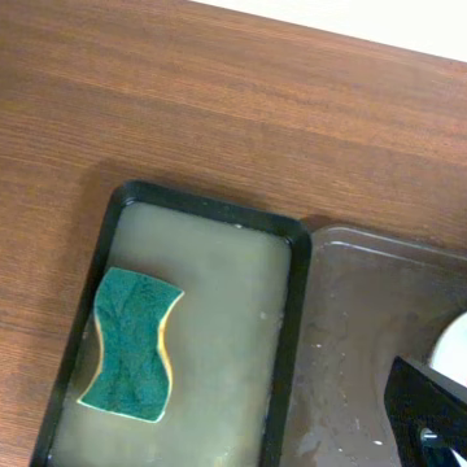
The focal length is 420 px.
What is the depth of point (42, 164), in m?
0.429
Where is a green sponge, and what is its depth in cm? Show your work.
Position in the image: (129, 389)
Endpoints: (122, 416), (143, 275)
Span in the image = √((143 − 122)² + (416 − 275)²) = 143 px
Actual span ≈ 11.5 cm
Distance = focal length × actual span / span in the image = 420 × 11.5 / 143 = 33.8 cm
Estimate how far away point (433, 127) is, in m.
0.487
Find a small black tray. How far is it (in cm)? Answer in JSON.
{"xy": [144, 192], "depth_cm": 41.0}
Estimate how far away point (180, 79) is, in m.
0.477
